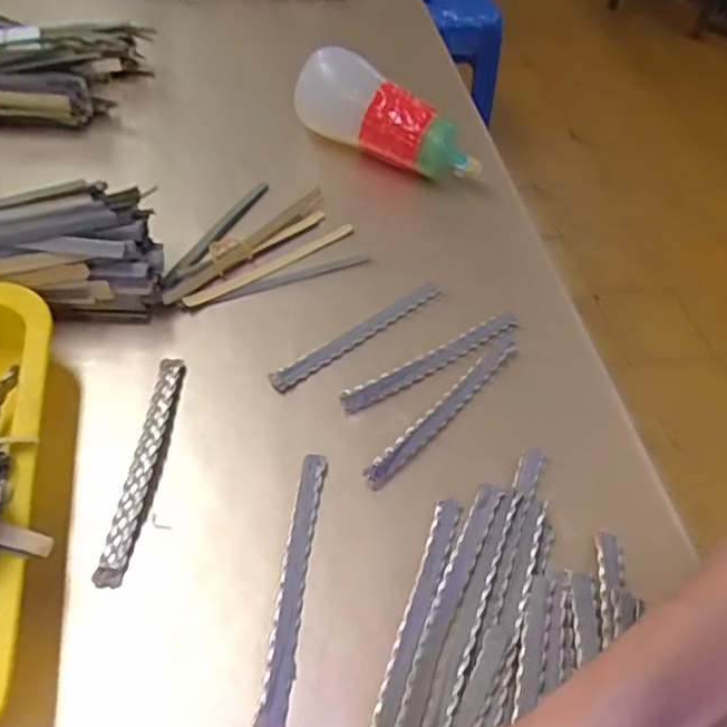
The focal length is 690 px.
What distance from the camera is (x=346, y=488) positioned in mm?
380

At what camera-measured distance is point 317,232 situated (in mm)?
502

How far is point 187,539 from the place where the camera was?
0.354 m

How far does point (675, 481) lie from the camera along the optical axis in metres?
1.321

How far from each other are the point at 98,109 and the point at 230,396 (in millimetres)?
309

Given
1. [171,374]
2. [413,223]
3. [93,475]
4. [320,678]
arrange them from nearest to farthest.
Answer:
1. [320,678]
2. [93,475]
3. [171,374]
4. [413,223]

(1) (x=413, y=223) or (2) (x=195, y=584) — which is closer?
(2) (x=195, y=584)

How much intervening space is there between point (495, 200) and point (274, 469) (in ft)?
0.981

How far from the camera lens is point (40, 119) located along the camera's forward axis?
541 mm

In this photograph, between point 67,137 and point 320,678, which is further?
point 67,137

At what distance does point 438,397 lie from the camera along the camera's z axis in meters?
0.419

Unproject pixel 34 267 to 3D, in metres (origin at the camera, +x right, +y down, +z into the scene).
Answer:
(-0.193, -0.056, 0.403)

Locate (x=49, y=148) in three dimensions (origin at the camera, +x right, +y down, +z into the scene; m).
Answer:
(-0.246, -0.168, 0.540)

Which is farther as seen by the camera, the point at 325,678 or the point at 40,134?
the point at 40,134

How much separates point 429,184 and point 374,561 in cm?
31.1

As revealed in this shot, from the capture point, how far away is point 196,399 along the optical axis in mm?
404

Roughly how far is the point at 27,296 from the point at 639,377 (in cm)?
116.7

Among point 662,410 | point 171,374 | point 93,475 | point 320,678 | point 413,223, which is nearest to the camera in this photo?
point 320,678

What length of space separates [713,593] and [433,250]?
31.2 centimetres

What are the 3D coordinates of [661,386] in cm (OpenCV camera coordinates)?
(58.0, 4.4, 132.7)

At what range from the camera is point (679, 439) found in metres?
1.326

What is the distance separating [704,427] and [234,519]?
4.062ft

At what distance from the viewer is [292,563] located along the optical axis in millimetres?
350
